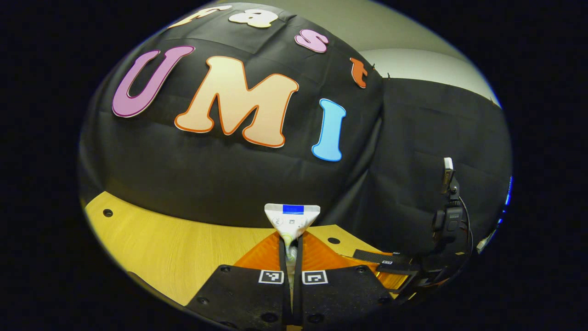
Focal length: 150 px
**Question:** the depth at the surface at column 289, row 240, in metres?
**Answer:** ~0.109 metres

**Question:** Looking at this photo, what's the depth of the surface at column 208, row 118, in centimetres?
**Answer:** ~34.1 centimetres

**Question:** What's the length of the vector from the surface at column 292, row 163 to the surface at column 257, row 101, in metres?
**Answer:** ~0.265 metres

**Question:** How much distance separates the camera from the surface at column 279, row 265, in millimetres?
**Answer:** ~73 millimetres

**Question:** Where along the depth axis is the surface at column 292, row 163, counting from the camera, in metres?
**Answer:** ~0.505 metres

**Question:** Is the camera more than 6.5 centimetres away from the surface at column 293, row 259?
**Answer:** yes

